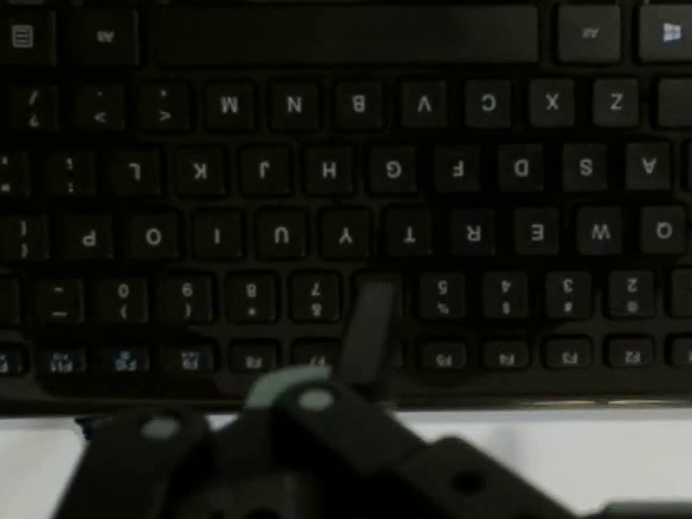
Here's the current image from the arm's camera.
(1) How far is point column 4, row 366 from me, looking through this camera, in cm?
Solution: roughly 28 centimeters
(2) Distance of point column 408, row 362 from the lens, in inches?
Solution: roughly 10 inches
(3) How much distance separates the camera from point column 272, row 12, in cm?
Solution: roughly 25 centimeters
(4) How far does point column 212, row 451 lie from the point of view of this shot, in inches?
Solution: roughly 4 inches
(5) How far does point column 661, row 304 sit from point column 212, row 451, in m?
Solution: roughly 0.18 meters
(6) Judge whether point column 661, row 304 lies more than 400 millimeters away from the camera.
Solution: no
